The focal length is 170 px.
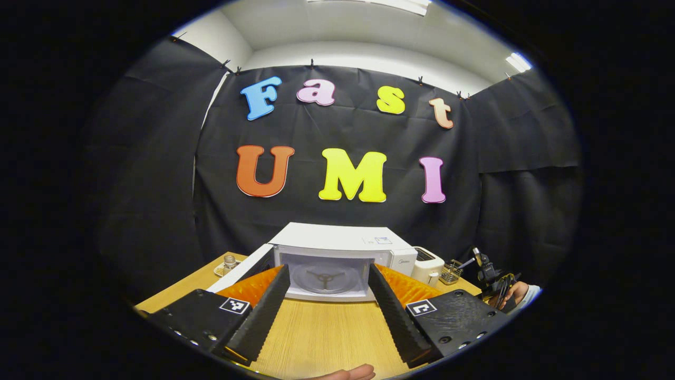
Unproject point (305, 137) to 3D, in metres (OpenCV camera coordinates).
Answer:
(-0.160, -0.322, 0.817)

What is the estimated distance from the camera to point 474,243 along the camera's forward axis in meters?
0.808

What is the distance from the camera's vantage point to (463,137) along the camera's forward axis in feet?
2.702

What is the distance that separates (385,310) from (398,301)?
1.9 cm

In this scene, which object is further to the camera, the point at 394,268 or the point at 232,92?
the point at 232,92

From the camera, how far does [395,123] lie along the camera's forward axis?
0.836 metres

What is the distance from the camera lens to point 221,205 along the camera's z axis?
710 mm

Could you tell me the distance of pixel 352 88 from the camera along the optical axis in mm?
830

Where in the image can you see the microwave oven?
[337,260]

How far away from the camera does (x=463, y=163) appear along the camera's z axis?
2.684ft

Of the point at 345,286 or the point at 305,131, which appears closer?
the point at 345,286

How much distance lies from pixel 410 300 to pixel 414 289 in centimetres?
1.6

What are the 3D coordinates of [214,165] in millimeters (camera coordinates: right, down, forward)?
(-631, -156, 700)

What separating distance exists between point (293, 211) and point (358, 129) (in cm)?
58.7

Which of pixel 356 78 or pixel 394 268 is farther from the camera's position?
pixel 356 78

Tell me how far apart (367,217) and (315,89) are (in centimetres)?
87.2

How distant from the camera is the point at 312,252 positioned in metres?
0.385

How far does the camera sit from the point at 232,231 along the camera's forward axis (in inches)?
28.86
